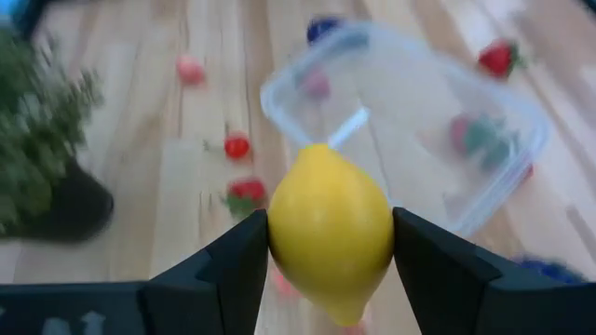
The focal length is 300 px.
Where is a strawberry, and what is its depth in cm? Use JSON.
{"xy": [499, 59], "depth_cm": 29.9}
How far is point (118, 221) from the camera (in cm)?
28.9
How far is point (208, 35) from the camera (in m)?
0.404
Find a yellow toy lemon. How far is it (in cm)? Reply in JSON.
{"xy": [330, 209], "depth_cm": 9.0}
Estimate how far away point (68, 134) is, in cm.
18.4
